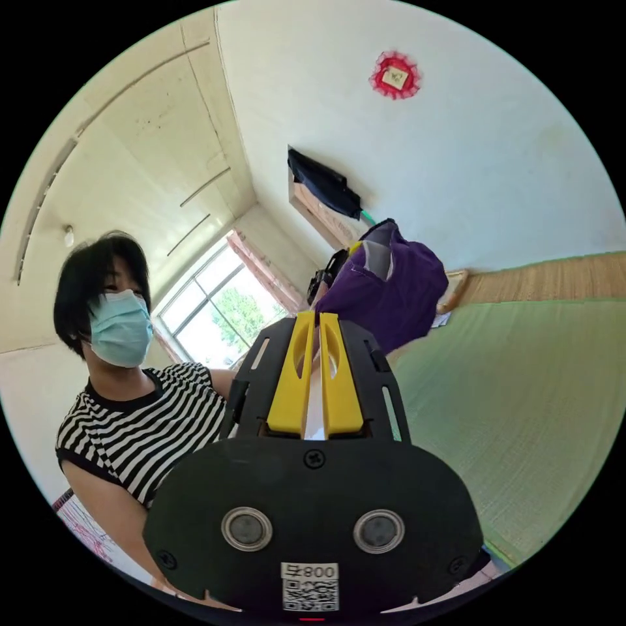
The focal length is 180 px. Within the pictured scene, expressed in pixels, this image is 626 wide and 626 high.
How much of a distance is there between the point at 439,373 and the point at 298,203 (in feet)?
8.07

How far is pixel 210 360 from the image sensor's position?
3.30m

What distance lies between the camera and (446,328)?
0.76 m

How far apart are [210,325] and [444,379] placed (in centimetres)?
379.6

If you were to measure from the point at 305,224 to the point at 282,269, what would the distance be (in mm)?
1032

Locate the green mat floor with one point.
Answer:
(521, 404)

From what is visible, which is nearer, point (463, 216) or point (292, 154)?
point (463, 216)

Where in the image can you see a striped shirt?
[150,424]

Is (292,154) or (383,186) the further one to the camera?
(292,154)

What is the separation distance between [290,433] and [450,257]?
129.0 centimetres

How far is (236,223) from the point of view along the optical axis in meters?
3.17

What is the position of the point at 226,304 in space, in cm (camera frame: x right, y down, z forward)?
(-175.0, -24.7, 335.8)

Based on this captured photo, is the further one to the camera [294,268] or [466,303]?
[294,268]

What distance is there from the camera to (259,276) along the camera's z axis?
3.12 m

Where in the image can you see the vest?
(391, 293)

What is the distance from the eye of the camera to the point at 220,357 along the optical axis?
3.31 m

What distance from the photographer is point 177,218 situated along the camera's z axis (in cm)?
204.7

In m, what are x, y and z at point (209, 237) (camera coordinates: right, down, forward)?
(-2.070, -1.561, 3.035)

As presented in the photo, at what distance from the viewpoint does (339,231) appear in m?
1.92

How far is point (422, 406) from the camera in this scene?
1.777 ft
